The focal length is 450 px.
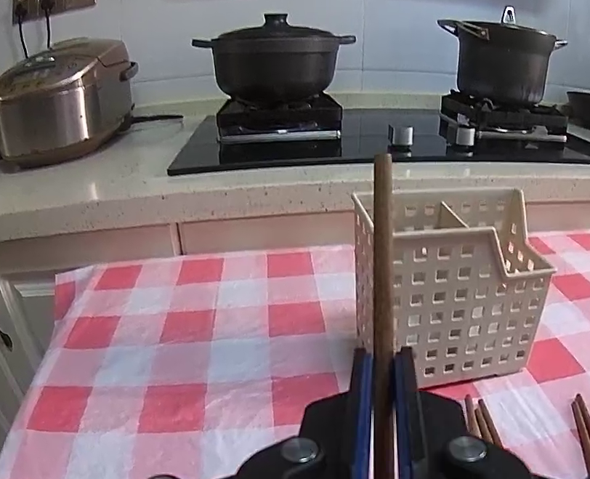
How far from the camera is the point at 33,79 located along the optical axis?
662mm

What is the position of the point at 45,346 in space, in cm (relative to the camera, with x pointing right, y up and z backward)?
(-42.6, -16.9, -65.4)

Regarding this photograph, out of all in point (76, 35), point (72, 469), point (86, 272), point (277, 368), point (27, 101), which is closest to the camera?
point (72, 469)

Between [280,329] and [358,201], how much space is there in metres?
0.17

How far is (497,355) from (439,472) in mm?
308

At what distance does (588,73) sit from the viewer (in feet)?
3.54

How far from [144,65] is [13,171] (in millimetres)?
439

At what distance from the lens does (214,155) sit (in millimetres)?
663

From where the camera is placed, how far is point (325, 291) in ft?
1.65

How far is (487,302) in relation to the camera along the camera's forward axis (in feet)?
1.01

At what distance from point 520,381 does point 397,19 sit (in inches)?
37.80

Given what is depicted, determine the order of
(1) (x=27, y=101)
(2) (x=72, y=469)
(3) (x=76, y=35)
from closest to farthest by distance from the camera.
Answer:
(2) (x=72, y=469), (1) (x=27, y=101), (3) (x=76, y=35)

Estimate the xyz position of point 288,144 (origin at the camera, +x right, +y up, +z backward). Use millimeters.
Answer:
(-13, 154, -721)

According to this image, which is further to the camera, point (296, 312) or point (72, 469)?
point (296, 312)

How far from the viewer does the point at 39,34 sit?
947 millimetres

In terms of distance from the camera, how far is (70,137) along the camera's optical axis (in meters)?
0.72

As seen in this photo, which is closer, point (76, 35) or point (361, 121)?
point (361, 121)

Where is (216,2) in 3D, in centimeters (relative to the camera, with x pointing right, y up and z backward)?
(-21.2, 56.7, -97.3)

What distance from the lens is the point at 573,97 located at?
99.1cm

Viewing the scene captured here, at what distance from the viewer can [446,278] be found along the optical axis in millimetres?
297

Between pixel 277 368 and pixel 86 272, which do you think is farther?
pixel 86 272

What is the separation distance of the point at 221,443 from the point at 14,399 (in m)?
0.64

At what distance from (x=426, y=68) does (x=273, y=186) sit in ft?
2.43
